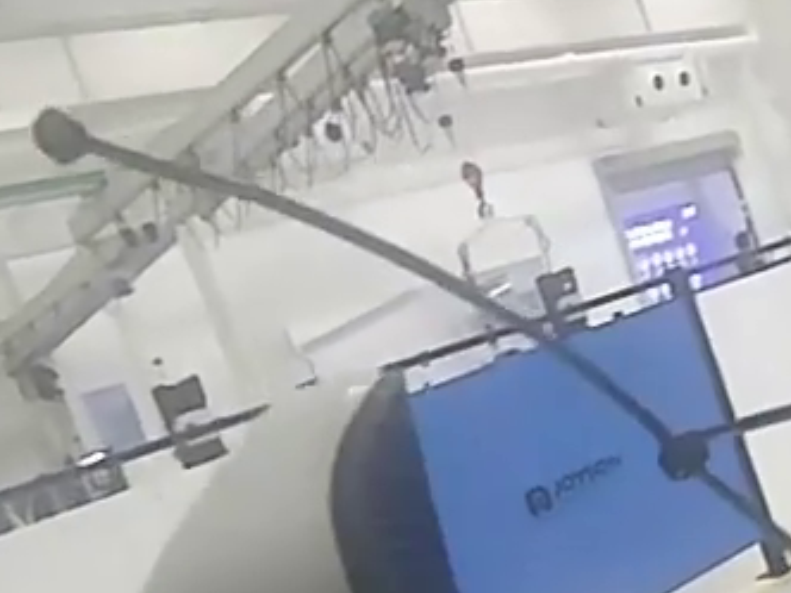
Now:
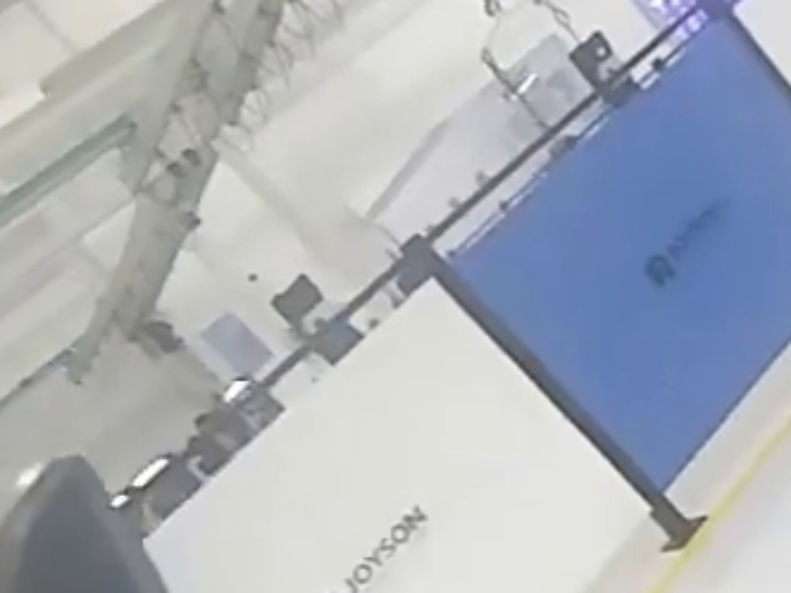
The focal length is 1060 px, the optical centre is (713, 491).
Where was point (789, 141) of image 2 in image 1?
[719, 413]
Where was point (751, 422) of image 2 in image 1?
out of view
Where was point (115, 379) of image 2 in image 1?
out of view
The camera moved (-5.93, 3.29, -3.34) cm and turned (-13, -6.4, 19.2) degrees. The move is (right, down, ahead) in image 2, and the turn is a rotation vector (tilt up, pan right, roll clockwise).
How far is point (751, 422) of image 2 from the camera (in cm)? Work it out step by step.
In image 1: out of view, so can't triangulate
Depth ≈ 310.1 cm
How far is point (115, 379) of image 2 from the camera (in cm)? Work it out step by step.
In image 1: out of view, so can't triangulate
Depth ≈ 408.6 cm
